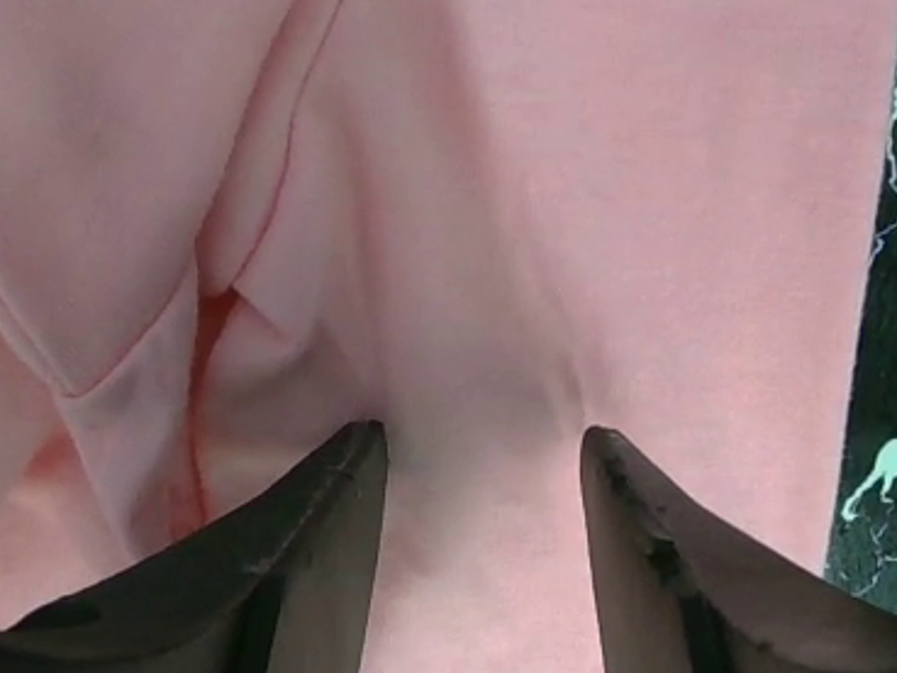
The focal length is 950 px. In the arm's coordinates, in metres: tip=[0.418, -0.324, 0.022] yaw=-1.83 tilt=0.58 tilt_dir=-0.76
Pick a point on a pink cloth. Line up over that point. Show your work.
Pink cloth: at (196, 103)
Spot straight below the gripper: (468, 440)
Offset right in the image ≈ -0.037 m
Offset up in the image ≈ 0.055 m
Image right, in the arm's axes = (cos(yaw), sin(yaw)) = (cos(-1.83), sin(-1.83)) = (-0.256, -0.967)
Image up, in the arm's axes = (-sin(yaw), cos(yaw)) = (0.967, -0.256)
Move = offset right × image right + offset up × image up = -0.037 × (-0.256, -0.967) + 0.055 × (0.967, -0.256) = (0.063, 0.022) m
New position = tip + move = (0.418, -0.324) + (0.063, 0.022) = (0.481, -0.302) m
Distance to move = √(0.063² + 0.022²) = 0.067 m
Lined up before the move (within 0.02 m)? 0.067 ≥ 0.02, so no
